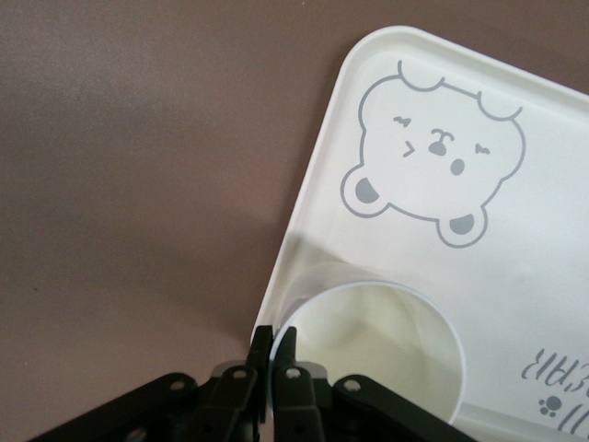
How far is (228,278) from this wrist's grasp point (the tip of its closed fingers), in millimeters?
69

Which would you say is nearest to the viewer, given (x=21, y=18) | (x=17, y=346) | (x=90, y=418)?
(x=90, y=418)

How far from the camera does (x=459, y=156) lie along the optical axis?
0.21m

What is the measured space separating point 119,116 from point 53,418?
0.645ft

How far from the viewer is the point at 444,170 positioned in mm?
210

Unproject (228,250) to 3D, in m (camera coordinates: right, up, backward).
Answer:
(-0.042, -0.015, -0.216)

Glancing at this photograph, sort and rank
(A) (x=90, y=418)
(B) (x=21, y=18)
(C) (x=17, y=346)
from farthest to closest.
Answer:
(C) (x=17, y=346), (B) (x=21, y=18), (A) (x=90, y=418)

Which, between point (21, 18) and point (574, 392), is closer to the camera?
point (21, 18)

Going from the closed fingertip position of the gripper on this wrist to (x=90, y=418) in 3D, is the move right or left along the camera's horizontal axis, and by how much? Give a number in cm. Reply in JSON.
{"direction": "left", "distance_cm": 4.6}

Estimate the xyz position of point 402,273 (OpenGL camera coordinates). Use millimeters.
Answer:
(65, -30, -220)

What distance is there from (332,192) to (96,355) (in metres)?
0.18

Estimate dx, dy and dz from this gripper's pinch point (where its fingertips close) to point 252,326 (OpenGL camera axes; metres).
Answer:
(-0.018, -0.002, -0.060)

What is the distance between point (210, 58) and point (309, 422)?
7.36 inches

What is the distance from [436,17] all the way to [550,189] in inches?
4.81

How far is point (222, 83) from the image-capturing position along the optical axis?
0.658 ft

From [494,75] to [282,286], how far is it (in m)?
0.17

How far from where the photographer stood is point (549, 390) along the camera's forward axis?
0.24 m

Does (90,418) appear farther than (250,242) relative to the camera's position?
No

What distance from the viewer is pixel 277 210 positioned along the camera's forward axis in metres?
0.21

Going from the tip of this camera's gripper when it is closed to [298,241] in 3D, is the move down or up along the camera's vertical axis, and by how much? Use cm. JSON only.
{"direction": "up", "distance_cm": 5.2}

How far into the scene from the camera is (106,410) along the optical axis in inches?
3.91

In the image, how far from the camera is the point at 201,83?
0.20 m

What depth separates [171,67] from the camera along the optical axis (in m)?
0.20

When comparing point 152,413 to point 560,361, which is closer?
point 152,413

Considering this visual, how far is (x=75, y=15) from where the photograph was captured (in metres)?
0.19

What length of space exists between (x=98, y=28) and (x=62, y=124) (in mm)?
57

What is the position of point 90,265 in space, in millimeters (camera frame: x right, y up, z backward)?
(-125, -25, -214)
